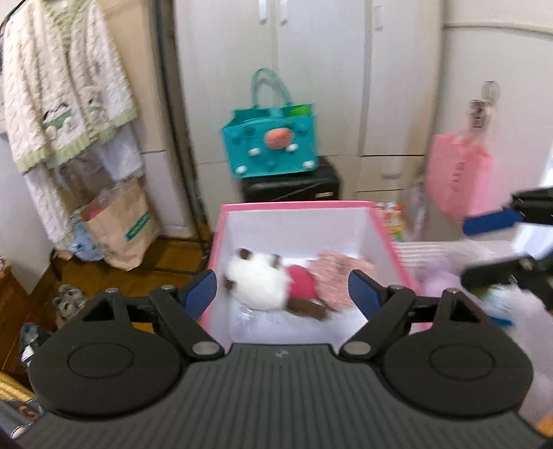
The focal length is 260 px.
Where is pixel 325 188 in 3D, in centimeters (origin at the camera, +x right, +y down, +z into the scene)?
(16.2, -8.8, 89.7)

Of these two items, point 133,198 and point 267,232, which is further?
point 133,198

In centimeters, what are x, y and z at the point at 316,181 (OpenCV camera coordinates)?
(12.5, -11.0, 88.0)

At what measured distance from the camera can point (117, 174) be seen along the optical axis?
1010 mm

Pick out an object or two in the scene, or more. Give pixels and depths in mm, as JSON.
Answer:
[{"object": "pink bag", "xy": [458, 176], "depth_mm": 746}, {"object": "brown paper bag", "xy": [119, 227], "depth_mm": 937}, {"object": "white plush toy", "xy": [257, 283], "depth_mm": 301}]

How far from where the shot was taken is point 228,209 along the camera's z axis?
1.137ft

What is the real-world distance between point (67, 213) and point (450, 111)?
5.119ft

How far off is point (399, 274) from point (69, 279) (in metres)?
1.620

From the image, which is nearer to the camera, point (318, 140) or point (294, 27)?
point (294, 27)

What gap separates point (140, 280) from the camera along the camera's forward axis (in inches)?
45.42

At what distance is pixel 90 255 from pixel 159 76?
0.894 m

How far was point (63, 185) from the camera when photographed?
1010mm

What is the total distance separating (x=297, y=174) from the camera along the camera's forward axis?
896mm

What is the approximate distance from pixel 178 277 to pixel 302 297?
1.035 metres

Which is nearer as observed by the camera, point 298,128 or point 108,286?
point 298,128

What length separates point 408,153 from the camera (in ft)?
3.521

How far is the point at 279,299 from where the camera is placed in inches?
12.03

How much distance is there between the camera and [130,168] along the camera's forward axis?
1.038m
